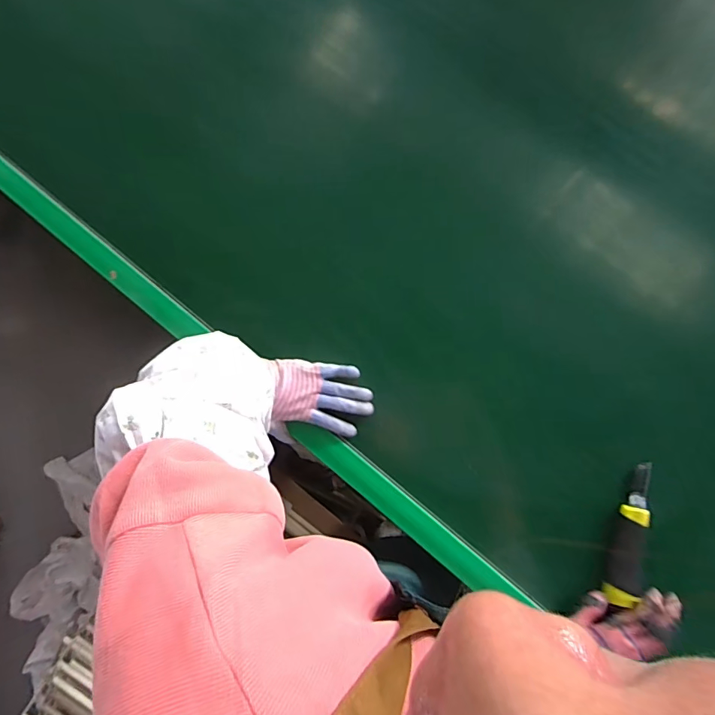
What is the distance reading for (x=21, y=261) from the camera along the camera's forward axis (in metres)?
1.962

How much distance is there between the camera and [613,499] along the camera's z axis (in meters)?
0.580

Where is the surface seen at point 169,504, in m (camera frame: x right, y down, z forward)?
(-0.103, 0.081, 0.244)

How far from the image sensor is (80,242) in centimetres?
72.5

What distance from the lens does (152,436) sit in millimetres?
299

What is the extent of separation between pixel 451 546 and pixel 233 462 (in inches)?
16.35

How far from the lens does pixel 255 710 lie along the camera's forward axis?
0.163 meters

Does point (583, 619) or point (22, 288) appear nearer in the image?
point (583, 619)

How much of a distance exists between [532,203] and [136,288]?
611 millimetres

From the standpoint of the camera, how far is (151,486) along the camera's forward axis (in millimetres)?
247

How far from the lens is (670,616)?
53.9 cm

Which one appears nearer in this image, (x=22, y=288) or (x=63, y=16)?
(x=63, y=16)

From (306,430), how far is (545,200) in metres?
0.475

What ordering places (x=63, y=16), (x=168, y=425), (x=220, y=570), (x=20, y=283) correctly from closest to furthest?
(x=220, y=570) → (x=168, y=425) → (x=63, y=16) → (x=20, y=283)

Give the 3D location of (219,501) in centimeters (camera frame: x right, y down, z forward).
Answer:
(-8.0, 8.3, 25.8)

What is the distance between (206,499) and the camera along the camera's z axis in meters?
0.254

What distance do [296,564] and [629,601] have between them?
525mm

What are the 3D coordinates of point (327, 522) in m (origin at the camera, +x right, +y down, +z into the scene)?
(-0.083, 0.460, 1.241)

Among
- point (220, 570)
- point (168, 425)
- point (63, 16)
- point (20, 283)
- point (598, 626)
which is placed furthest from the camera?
point (20, 283)

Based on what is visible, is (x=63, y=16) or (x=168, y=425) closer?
(x=168, y=425)

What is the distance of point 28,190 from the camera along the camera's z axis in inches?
28.99

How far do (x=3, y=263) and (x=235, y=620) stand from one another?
234.7cm

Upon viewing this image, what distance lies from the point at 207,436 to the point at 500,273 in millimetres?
486
